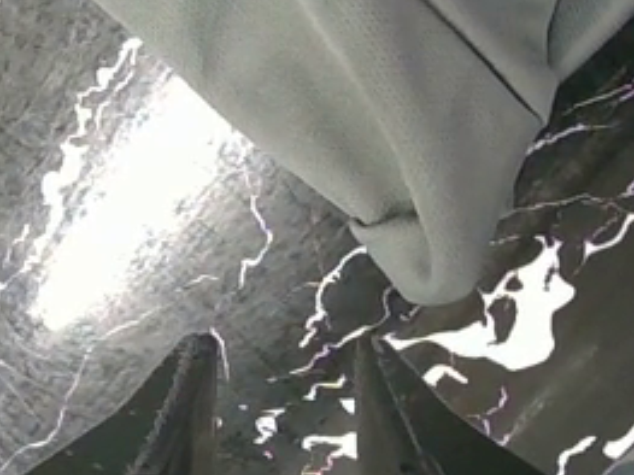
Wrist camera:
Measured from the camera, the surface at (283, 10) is twenty-two centimetres away.
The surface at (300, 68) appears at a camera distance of twenty-two centimetres.
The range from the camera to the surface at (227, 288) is twenty-six centimetres.
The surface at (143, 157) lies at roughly twenty-five centimetres from the camera.
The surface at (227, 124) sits twenty-five centimetres from the camera.
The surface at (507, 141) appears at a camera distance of twenty-two centimetres.
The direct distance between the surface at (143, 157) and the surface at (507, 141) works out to ten centimetres.
